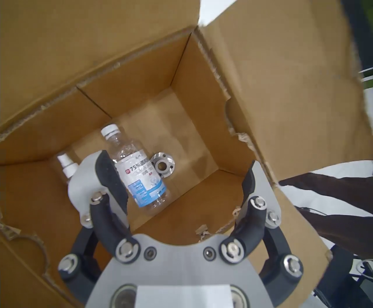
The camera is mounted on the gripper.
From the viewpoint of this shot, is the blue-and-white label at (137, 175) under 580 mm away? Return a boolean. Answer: true
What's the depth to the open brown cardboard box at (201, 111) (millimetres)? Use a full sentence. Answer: The estimated depth of the open brown cardboard box at (201, 111) from the camera is 259 mm.
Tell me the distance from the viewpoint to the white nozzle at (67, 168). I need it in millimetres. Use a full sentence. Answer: The white nozzle at (67, 168) is at a depth of 235 mm.
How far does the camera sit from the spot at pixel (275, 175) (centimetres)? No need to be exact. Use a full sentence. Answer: The range from the camera to the spot at pixel (275, 175) is 20 cm.
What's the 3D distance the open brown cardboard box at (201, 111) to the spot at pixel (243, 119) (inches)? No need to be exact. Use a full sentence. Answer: The distance separating the open brown cardboard box at (201, 111) and the spot at pixel (243, 119) is roughly 4 in.
